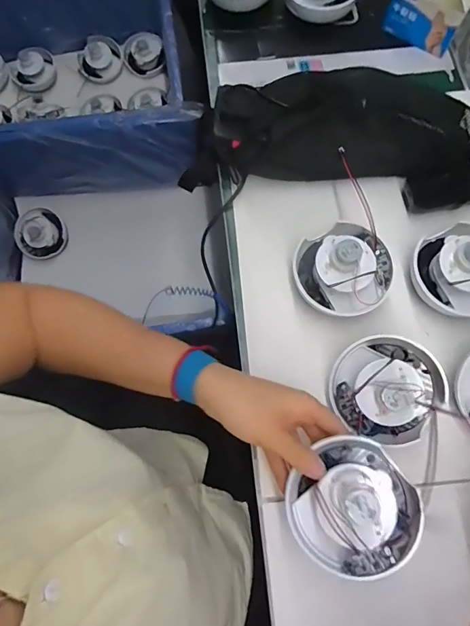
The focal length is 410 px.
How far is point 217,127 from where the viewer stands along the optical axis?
49.2cm

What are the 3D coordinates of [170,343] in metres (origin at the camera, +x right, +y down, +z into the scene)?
(-0.063, 0.030, 0.402)

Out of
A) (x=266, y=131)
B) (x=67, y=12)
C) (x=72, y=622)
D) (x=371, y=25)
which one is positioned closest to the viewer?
(x=72, y=622)

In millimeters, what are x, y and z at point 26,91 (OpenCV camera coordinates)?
(-526, -558, 1036)

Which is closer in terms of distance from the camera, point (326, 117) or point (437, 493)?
point (437, 493)

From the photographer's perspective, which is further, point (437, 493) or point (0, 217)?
point (0, 217)

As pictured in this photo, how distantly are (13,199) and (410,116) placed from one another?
79.8 cm

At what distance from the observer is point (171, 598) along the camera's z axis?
267 mm

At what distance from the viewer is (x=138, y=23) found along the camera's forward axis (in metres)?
1.028

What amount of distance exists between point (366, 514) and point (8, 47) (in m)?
1.268

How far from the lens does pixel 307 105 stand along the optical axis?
49.3cm

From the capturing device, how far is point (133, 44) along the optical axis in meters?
1.032

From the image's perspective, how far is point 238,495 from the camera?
0.526m

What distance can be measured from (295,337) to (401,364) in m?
0.119

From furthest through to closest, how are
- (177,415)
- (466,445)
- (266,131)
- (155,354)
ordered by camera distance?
(177,415)
(266,131)
(466,445)
(155,354)

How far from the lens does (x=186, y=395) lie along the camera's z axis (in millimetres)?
378

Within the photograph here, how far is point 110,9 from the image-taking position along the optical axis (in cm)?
97.6

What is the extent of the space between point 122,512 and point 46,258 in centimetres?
76.4

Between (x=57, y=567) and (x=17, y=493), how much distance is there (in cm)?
5.0

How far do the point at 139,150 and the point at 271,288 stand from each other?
496 mm

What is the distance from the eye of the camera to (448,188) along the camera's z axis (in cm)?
51.5

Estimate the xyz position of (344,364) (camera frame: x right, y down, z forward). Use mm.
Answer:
(116, 55, 437)

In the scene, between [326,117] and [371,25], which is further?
[371,25]
